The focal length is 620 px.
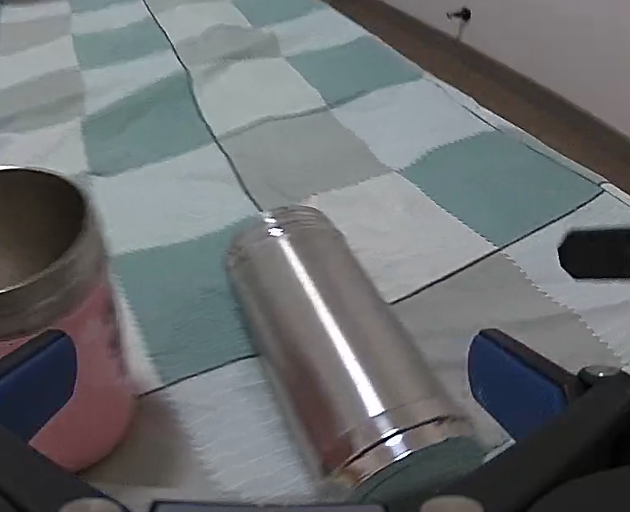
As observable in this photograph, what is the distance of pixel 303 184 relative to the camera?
40.6cm

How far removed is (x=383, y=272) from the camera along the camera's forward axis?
34.0 cm

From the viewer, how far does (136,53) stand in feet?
1.911

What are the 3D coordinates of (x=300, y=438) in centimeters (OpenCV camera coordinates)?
(-0.5, 7.3, 23.9)

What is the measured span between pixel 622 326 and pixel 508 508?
0.266 metres

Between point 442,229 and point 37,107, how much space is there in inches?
14.33

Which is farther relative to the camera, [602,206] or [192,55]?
[192,55]

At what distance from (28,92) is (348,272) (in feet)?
1.331

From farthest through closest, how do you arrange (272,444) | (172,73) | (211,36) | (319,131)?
(211,36)
(172,73)
(319,131)
(272,444)

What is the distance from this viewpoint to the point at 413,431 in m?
0.211

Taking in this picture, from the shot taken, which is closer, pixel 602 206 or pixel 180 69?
pixel 602 206

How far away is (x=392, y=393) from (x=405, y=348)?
0.084 ft

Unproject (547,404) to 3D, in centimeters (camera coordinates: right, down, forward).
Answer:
(4.4, 2.9, 11.0)

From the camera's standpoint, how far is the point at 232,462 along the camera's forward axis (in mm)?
246

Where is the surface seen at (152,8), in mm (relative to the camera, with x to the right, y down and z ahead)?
(-196, -296, 686)

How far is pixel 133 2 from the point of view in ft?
2.340

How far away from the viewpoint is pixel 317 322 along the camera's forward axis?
252 mm

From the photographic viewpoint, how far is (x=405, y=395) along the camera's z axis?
0.224m

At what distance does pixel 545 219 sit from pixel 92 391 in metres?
0.275

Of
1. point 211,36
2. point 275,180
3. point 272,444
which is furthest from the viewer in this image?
point 211,36

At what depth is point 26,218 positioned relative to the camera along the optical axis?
221 millimetres

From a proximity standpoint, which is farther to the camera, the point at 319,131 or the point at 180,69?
the point at 180,69

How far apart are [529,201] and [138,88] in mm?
342
